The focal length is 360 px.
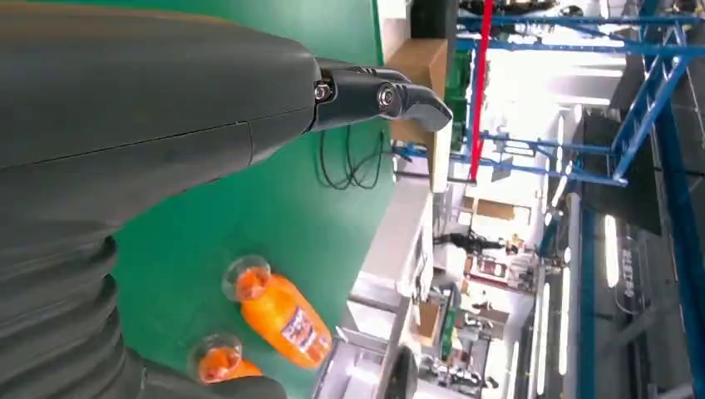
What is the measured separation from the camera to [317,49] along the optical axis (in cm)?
58.8

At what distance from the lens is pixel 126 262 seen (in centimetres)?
33.0
